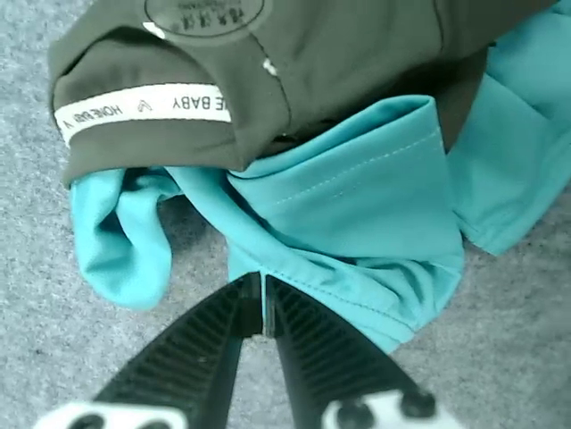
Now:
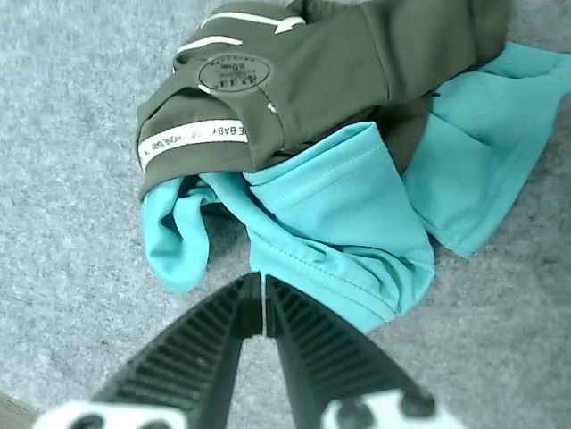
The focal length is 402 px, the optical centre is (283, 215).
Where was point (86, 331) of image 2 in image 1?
[13, 339]
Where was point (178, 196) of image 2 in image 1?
[122, 189]
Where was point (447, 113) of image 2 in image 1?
[505, 73]
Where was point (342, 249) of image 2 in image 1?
[355, 262]
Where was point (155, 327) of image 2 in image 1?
[103, 334]
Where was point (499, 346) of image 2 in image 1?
[519, 351]
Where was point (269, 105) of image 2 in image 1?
[266, 62]
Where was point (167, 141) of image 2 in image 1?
[98, 113]
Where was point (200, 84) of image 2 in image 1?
[147, 21]
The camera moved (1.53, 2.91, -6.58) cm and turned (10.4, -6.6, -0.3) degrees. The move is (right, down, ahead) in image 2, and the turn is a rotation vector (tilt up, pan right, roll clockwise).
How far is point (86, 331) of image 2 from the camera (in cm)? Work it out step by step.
In image 1: (13, 339)
Lens distortion: small
Without the rotation = (13, 339) rotated by (-10.4, 6.6, 0.3) degrees = (58, 411)
Shift in y = 411 - 331 = 80 px
Pixels from centre = 411 - 215 = 196 px
Depth = (focal length * move down - pixels from centre * move ahead) / shift = (402 * 2.91 - 196 * (-6.58)) / 80 = (1169.82 - (-1289.68)) / 80 = 2459.5 / 80 = 30.7 cm
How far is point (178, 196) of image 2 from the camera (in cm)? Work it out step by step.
In image 1: (122, 189)
Lens distortion: small
Without the rotation = (122, 189) rotated by (-10.4, 6.6, 0.3) degrees = (173, 261)
Shift in y = 261 - 196 = 65 px
Pixels from centre = 261 - 215 = 46 px
Depth = (focal length * move down - pixels from centre * move ahead) / shift = (402 * 2.91 - 46 * (-6.58)) / 65 = (1169.82 - (-302.68)) / 65 = 1472.5 / 65 = 22.7 cm
